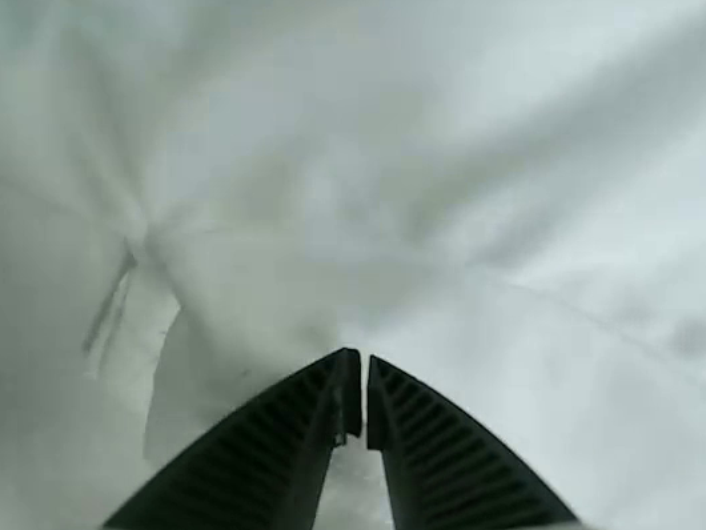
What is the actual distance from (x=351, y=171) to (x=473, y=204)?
0.028 m

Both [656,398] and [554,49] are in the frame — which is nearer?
[554,49]

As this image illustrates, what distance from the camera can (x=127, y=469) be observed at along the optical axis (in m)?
0.158

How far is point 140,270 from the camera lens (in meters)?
0.140

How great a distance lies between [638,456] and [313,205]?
104mm

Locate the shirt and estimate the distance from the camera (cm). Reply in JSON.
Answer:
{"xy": [513, 191], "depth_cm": 13.0}

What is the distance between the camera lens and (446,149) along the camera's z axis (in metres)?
0.128

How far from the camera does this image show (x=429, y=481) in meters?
0.092

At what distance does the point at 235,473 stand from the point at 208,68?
7.9 centimetres

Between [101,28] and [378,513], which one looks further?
[378,513]

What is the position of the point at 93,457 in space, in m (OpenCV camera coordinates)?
(-0.066, 0.049, 0.157)

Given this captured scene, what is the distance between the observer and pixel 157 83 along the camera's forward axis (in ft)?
0.417

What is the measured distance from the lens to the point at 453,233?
133 millimetres

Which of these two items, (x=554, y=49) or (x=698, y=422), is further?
(x=698, y=422)

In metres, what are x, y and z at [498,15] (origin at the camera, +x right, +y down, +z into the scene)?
(0.029, -0.049, 0.119)

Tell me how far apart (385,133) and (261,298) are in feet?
0.154

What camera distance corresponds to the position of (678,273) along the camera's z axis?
5.24 inches

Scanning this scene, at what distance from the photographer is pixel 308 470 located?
0.102 meters
